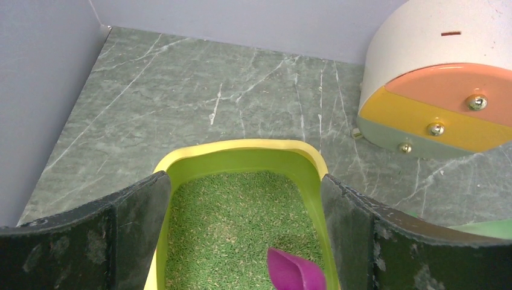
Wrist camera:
**Question:** can u tell if the magenta scoop near (296, 274) is left or right of gripper
Options: right | left
**Answer:** right

**Question:** how far is the litter box near (288, 157) off the gripper centerline, left or right?
Options: 56 millimeters left | 56 millimeters right
**Answer:** 56 millimeters right

**Question:** Along the tool's pointing axis, how far past the tip is the litter box near (288, 157)?
Options: 280 millimeters | 162 millimeters | 831 millimeters | 482 millimeters
**Answer:** 162 millimeters

